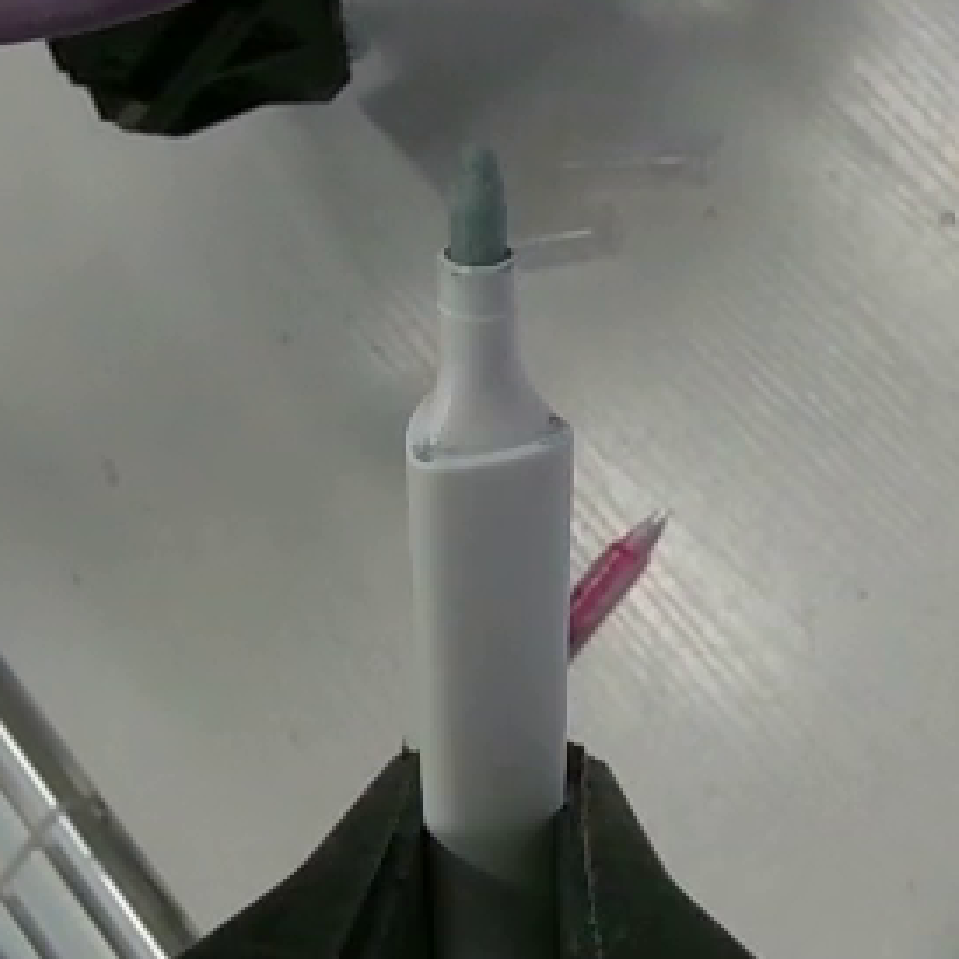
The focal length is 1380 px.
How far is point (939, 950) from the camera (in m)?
0.352
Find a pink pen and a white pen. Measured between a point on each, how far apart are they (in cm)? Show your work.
Pink pen: pixel (628, 558), depth ≈ 38.2 cm
White pen: pixel (488, 442), depth ≈ 10.8 cm
Gap across the image ≈ 2.7 cm
Depth gap = 38.2 − 10.8 = 27.4 cm
Straight-line distance = √(gap across the image² + depth gap²) = √(2.7² + 27.4²) = 27.5 cm
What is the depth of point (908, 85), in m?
0.347
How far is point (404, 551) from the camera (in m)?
0.418
